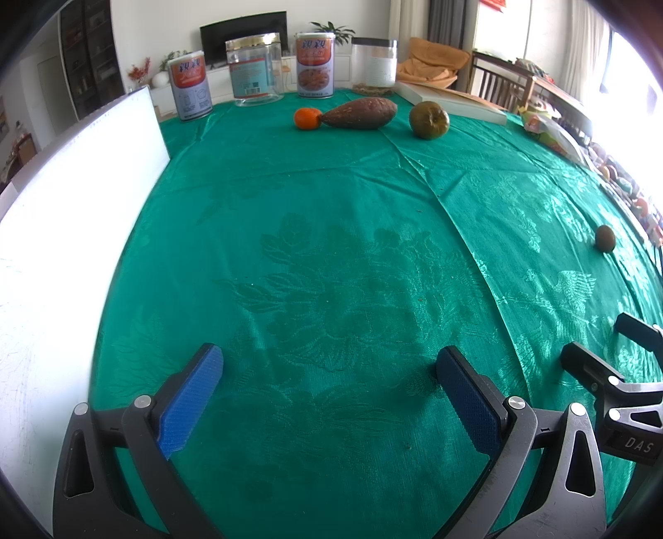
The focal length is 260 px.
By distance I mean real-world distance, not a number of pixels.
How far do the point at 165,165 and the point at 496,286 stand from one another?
0.33 m

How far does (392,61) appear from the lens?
0.33 metres

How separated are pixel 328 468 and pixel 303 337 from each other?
6.4 centimetres

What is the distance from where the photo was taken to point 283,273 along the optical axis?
0.14 meters

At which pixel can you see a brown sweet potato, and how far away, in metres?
[360,113], 0.243 metres

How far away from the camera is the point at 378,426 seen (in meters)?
0.10

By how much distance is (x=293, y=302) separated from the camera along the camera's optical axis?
0.13 m

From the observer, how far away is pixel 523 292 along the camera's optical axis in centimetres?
13.5

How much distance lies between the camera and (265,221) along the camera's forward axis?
0.17 metres

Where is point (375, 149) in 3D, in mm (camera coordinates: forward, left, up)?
(235, -47, 126)

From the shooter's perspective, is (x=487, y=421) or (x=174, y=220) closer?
(x=487, y=421)

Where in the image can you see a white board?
[61, 232]

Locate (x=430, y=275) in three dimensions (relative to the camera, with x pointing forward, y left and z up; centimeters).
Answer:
(14.3, -6.0, 0.0)

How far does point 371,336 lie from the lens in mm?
122

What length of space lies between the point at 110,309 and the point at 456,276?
228mm

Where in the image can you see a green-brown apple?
(429, 120)

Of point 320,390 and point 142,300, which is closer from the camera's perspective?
point 320,390

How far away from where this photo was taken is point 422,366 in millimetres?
111

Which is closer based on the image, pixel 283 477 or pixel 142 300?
pixel 283 477

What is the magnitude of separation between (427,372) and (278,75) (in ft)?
1.51
